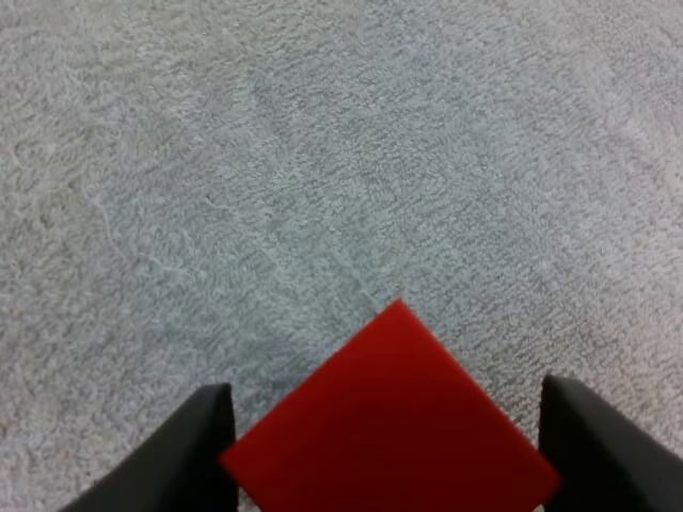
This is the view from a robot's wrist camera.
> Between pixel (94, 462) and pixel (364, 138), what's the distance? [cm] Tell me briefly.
In the real scene, pixel (94, 462) and pixel (364, 138) are separated by 13.2 centimetres, point to point.
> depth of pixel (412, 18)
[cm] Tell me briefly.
Pixel (412, 18) is at a depth of 24.5 centimetres.
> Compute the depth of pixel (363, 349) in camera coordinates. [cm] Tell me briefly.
The range from the camera to pixel (363, 349) is 10.5 centimetres.
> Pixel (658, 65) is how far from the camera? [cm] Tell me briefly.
The camera sees pixel (658, 65) at a depth of 25.9 centimetres.
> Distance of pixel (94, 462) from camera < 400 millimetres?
yes
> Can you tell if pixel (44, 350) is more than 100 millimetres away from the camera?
yes
